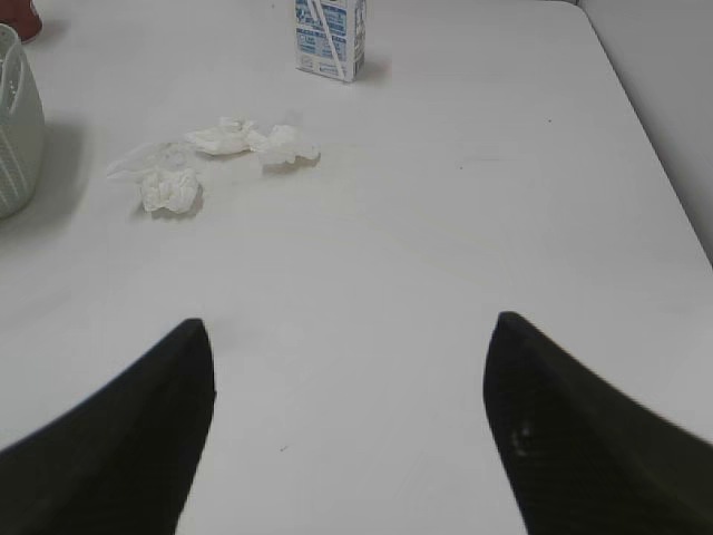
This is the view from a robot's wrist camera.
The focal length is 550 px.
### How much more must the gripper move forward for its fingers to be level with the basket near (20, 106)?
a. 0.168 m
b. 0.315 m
b

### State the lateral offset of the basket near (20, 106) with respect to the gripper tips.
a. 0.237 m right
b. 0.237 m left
b

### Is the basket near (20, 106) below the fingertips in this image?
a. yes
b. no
b

